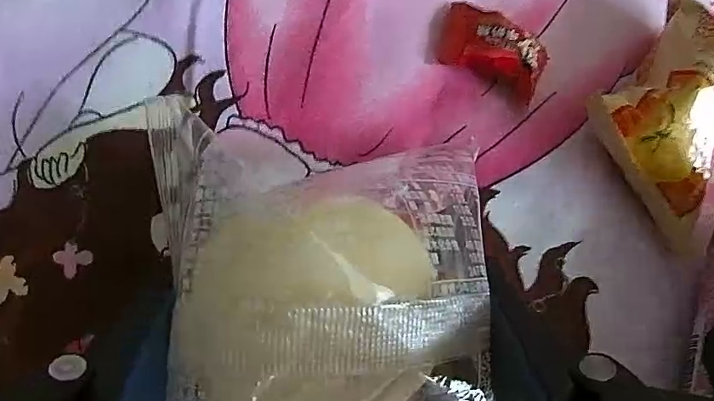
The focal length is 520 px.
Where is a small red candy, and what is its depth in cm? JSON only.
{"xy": [482, 42], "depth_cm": 16.8}
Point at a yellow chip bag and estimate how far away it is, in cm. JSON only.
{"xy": [661, 126], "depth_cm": 14.7}
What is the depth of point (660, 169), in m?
0.15
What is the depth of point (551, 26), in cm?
18.7
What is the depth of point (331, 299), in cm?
9.1
